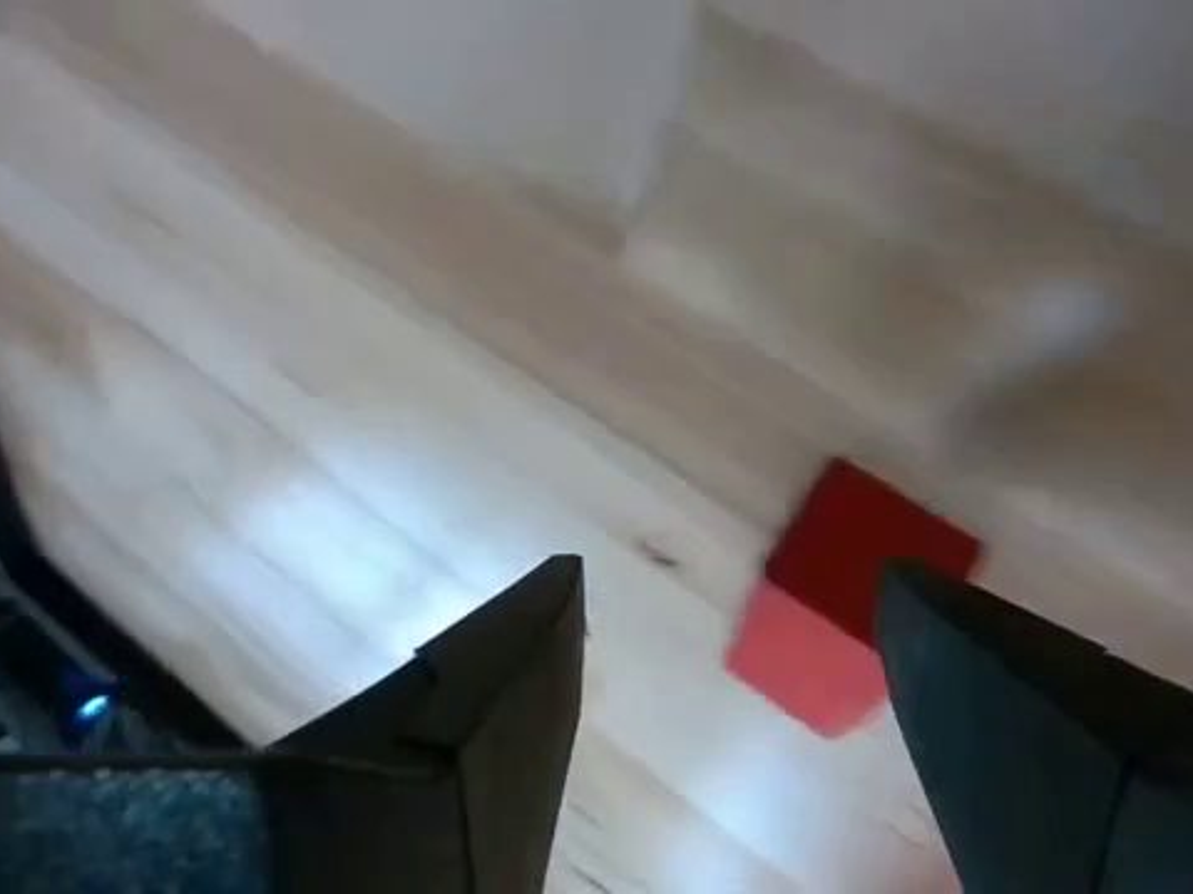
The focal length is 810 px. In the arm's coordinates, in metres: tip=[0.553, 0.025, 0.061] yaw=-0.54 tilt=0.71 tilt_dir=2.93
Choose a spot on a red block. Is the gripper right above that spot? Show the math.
Red block: at (851, 597)
Where the gripper would land: (855, 478)
Error right in the image ≈ 0.006 m
Error up in the image ≈ -0.016 m
Image right, in the arm's axes = (cos(yaw), sin(yaw)) = (cos(-0.54), sin(-0.54)) = (0.858, -0.514)
Image up, in the arm's axes = (-sin(yaw), cos(yaw)) = (0.514, 0.858)
Move = error right × image right + error up × image up = 0.006 × (0.858, -0.514) + (-0.016) × (0.514, 0.858) = (-0.003, -0.017) m
Target = tip + move = (0.553, 0.025) + (-0.003, -0.017) = (0.550, 0.008) m
Distance to move = √((-0.003)² + (-0.017)²) = 0.017 m
Lined up (within 0.02 m)? 0.017 < 0.02, so yes
